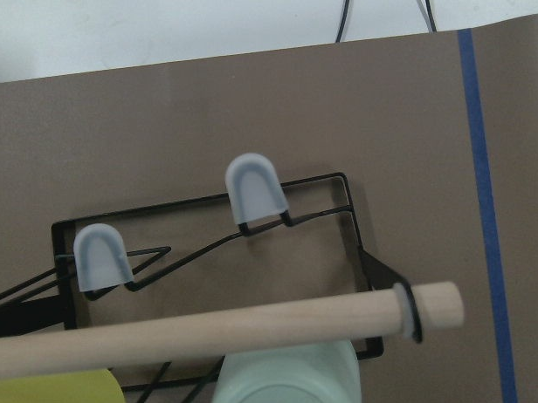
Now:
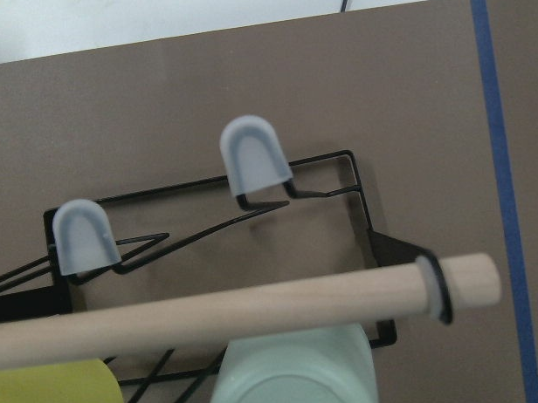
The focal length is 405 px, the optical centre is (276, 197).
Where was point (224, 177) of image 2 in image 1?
[225, 196]
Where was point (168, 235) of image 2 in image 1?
[170, 248]
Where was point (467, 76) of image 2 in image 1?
[453, 105]
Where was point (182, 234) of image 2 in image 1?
[183, 248]
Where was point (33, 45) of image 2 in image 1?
[42, 61]
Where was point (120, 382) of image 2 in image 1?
[124, 388]
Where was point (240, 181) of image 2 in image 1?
[242, 211]
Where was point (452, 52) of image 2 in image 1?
[440, 83]
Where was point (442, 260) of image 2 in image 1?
[415, 287]
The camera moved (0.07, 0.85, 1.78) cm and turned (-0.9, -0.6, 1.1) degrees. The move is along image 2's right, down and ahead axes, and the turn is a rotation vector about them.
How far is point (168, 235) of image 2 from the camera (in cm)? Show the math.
In image 1: (170, 248)
Lens distortion: small
With the camera's turn undone = (170, 248) rotated by (0.9, 0.6, -1.1) degrees = (176, 243)
Disparity in x = 176 - 168 = 8 px, too small to triangulate
Depth by eye ≈ 29.7 cm
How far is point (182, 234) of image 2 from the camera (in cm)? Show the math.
In image 1: (183, 248)
Lens distortion: small
With the camera's turn undone = (183, 248) rotated by (0.9, 0.6, -1.1) degrees = (189, 243)
Disparity in y = 243 - 234 = 9 px, too small to triangulate
Depth by eye ≈ 29.8 cm
